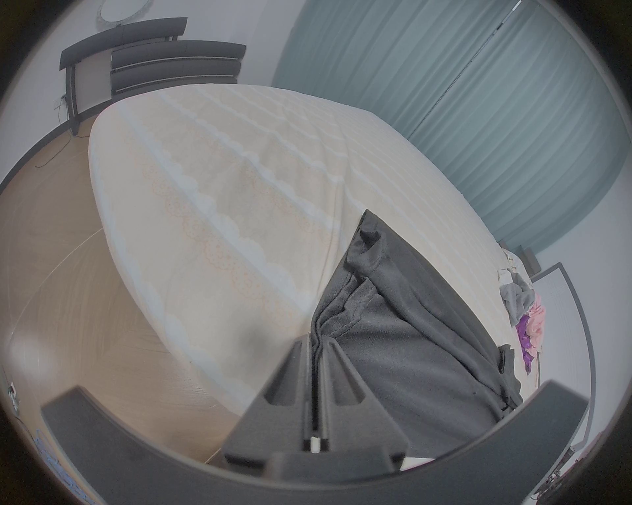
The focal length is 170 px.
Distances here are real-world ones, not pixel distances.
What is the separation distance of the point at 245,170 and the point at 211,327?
15.0cm

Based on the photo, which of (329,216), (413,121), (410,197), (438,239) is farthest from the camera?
(413,121)

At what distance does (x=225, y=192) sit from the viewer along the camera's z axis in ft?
0.45

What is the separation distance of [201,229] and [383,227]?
0.17 m

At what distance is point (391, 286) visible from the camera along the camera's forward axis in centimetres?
14.2

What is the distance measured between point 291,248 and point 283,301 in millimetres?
45

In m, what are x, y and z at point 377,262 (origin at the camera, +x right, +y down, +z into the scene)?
(0.055, 0.009, 0.145)

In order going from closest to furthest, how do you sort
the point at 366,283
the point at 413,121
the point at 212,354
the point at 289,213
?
the point at 212,354 → the point at 366,283 → the point at 289,213 → the point at 413,121

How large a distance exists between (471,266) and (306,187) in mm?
419

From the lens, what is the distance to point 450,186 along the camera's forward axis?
78.1 cm

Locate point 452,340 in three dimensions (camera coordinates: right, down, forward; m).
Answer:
(0.162, 0.104, 0.153)

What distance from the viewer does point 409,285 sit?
15.9cm

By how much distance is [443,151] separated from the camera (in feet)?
3.48

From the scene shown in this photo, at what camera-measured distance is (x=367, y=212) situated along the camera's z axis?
8.05 inches

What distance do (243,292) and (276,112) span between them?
0.36 metres

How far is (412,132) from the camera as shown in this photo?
44.07 inches

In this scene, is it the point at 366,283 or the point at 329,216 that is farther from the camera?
the point at 329,216

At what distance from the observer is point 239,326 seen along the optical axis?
9.2 centimetres

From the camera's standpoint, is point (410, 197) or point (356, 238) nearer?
point (356, 238)

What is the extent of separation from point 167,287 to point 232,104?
343 mm

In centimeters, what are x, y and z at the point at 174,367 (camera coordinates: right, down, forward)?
(-7.9, 6.5, 6.7)

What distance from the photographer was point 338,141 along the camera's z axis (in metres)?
0.31

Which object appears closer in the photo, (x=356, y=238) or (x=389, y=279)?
(x=389, y=279)
